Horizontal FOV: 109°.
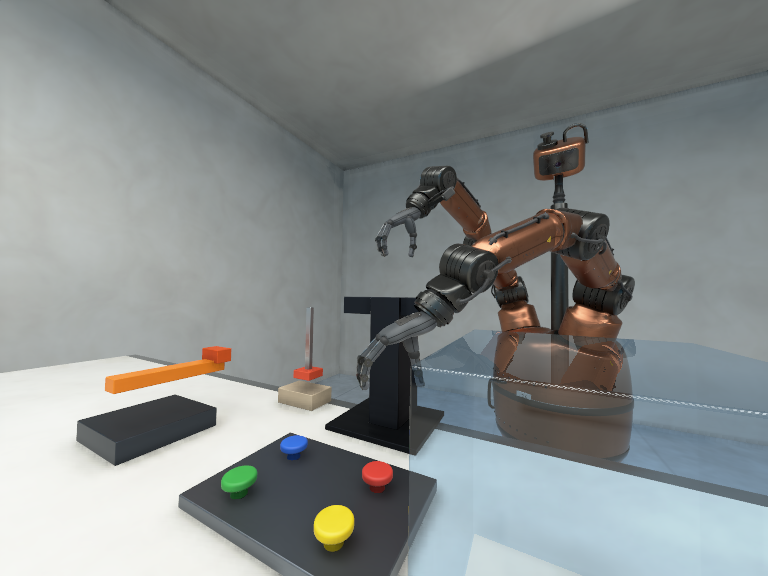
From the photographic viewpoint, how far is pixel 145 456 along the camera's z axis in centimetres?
49.0

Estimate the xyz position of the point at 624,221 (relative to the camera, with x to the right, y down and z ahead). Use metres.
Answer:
(2.502, -0.692, 2.873)

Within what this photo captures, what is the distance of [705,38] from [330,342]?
4.824 metres

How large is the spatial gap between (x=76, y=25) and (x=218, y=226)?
1.495m

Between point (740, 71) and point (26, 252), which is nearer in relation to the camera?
point (26, 252)

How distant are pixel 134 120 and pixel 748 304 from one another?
5.355m

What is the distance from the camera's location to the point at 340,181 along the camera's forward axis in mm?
4467

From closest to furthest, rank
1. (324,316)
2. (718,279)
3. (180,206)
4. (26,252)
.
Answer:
(26,252), (180,206), (718,279), (324,316)

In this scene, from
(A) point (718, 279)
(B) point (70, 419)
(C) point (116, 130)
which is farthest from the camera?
(A) point (718, 279)

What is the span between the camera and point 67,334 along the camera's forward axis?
5.907 feet

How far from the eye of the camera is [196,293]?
250.7cm

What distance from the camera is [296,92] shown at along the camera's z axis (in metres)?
2.817

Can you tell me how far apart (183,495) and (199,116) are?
3184 mm

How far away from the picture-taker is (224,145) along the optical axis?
2.744 meters

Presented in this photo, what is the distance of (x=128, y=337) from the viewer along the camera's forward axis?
2.077 m

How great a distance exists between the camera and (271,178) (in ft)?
10.669

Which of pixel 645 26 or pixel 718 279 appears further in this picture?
pixel 718 279

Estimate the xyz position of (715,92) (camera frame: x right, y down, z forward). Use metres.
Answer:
(3.127, -1.844, 2.605)

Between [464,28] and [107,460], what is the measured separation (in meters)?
3.028

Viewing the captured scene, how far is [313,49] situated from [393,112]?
1.043 meters

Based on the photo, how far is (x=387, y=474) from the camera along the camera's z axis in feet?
1.253

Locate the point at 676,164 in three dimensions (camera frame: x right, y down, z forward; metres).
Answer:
(2.869, -1.211, 2.708)

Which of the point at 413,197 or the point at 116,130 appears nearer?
the point at 413,197
